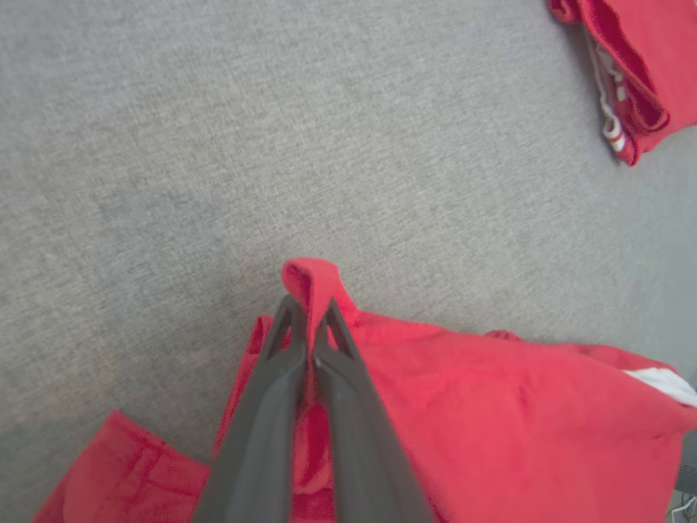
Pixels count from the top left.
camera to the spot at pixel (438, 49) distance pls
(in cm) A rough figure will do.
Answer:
17
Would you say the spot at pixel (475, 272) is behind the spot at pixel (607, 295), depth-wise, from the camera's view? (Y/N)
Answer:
N
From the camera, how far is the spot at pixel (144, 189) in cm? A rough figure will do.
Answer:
11
